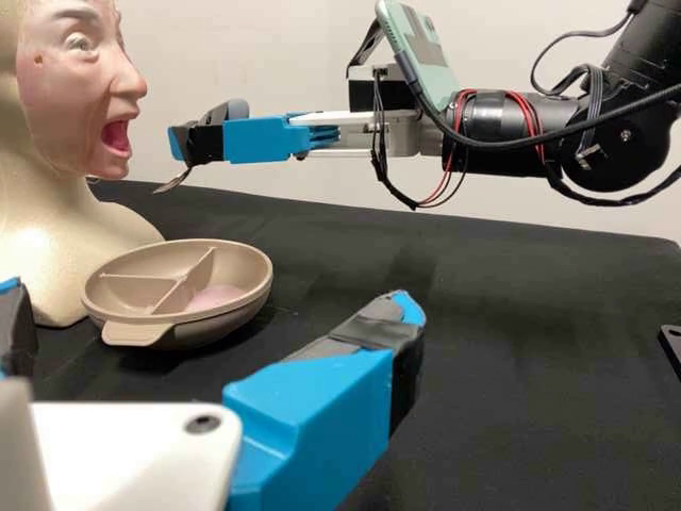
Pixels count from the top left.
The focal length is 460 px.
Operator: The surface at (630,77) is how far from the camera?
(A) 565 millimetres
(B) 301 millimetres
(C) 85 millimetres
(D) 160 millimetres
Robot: B
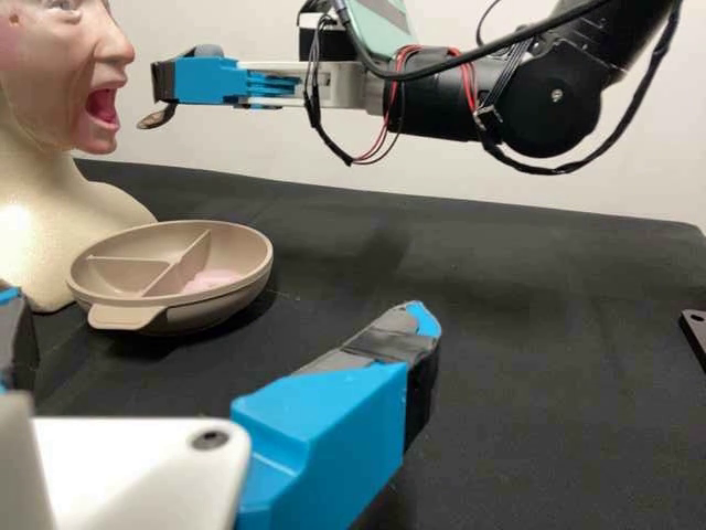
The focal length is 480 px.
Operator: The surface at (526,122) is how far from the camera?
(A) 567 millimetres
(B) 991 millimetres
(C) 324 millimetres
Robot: C
